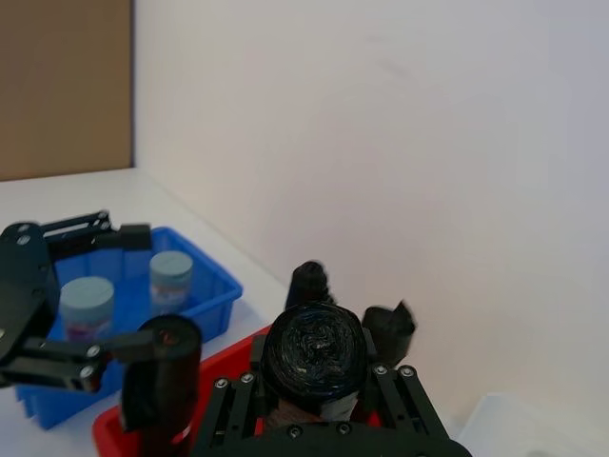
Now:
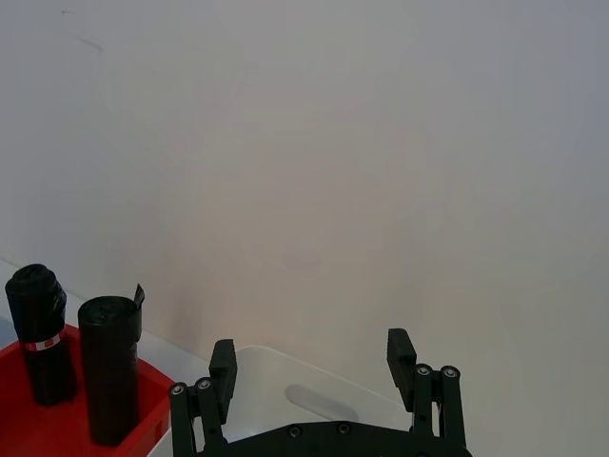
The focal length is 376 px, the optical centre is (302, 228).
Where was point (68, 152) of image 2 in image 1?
[330, 162]
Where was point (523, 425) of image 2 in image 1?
out of view
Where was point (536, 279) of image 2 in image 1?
out of view
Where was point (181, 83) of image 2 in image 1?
[485, 113]
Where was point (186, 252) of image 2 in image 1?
[429, 277]
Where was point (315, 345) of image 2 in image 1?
[564, 411]
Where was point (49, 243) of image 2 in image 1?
[280, 238]
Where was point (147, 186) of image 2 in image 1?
[407, 205]
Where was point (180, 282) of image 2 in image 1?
[410, 304]
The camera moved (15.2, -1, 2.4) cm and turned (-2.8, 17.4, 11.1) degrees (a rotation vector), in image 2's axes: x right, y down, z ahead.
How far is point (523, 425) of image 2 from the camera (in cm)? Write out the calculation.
In image 1: out of view, so can't triangulate
Depth by eye ≈ 35.8 cm
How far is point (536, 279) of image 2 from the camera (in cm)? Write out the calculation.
In image 1: out of view, so can't triangulate
Depth by eye ≈ 30.2 cm
